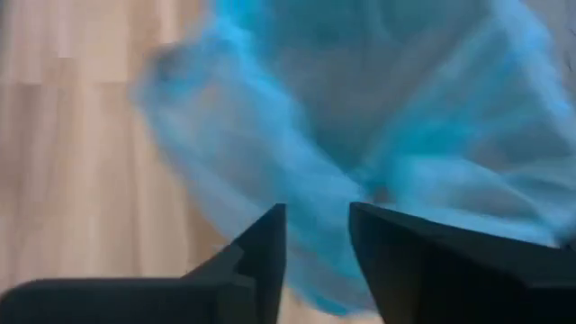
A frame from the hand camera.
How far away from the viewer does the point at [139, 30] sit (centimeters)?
40.2
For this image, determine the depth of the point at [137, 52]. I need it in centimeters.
39.1
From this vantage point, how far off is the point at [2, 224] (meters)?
0.297
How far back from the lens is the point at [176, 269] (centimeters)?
32.0
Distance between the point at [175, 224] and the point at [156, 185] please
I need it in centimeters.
5.2
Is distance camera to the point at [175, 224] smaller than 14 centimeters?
no
